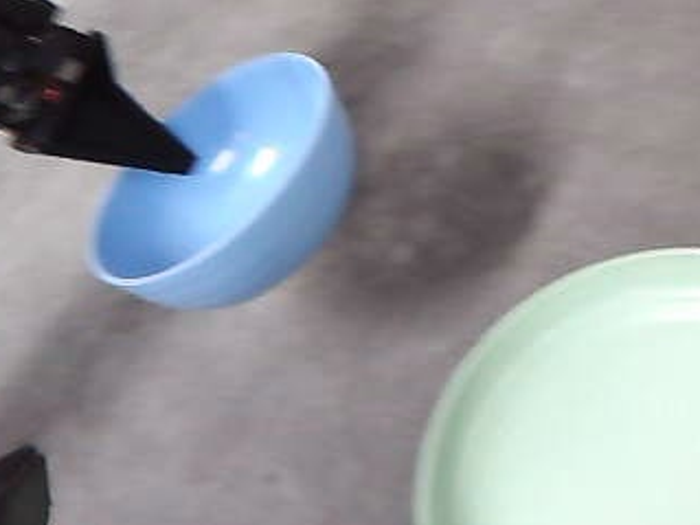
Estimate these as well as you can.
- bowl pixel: column 238, row 187
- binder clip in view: No
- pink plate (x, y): No pink plate in view
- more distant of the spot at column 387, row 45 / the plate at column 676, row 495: spot at column 387, row 45
